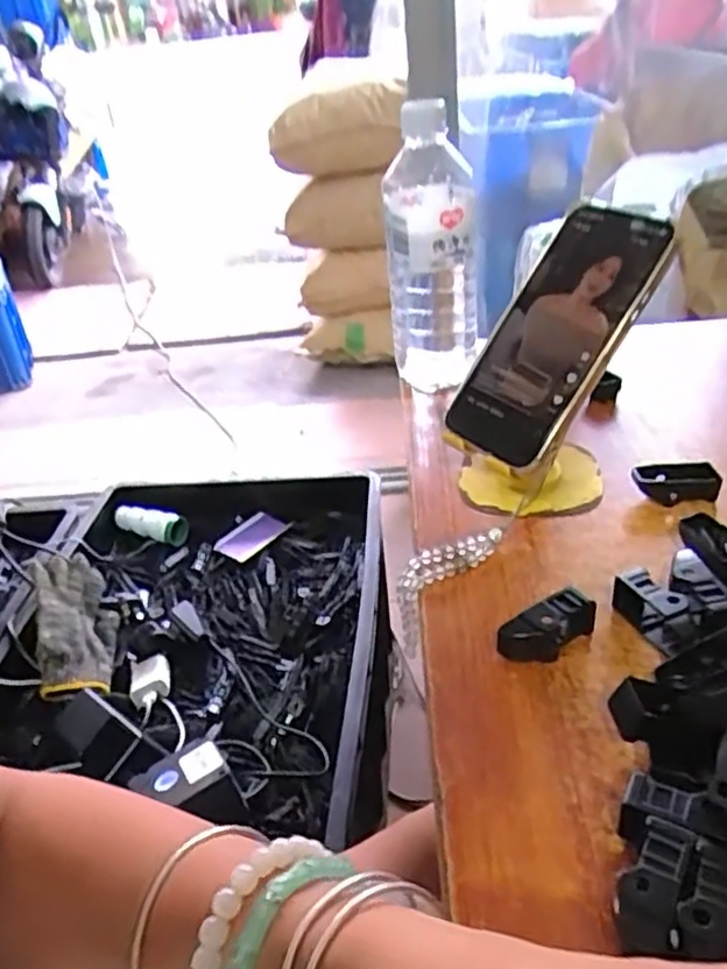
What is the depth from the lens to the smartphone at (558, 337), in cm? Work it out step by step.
Edges: (634, 212), (482, 455)
Physical span across the line of sight ≈ 17.2 cm
Apparent span = √((634 - 482)² + (455 - 212)²) = 287 px
Focal length ≈ 750 px
Depth = focal length × physical span / apparent span = 750 × 17.2 / 287 = 44.9 cm
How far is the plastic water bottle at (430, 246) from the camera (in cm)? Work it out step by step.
Edges: (421, 99), (442, 391)
Physical span across the line of sight ≈ 22.7 cm
Apparent span = √((442 - 421)² + (391 - 99)²) = 293 px
Depth = focal length × physical span / apparent span = 750 × 22.7 / 293 = 58.1 cm
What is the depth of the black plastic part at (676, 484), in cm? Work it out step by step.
Edges: (634, 483), (721, 478)
Physical span across the line of sight ≈ 5.4 cm
Apparent span = √((721 - 634)² + (483 - 478)²) = 87 px
Depth = focal length × physical span / apparent span = 750 × 5.4 / 87 = 46.6 cm
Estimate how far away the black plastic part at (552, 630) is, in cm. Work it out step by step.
Edges: (504, 658), (593, 600)
Physical span across the line of sight ≈ 5.2 cm
Apparent span = √((593 - 504)² + (658 - 600)²) = 106 px
Depth = focal length × physical span / apparent span = 750 × 5.2 / 106 = 36.8 cm
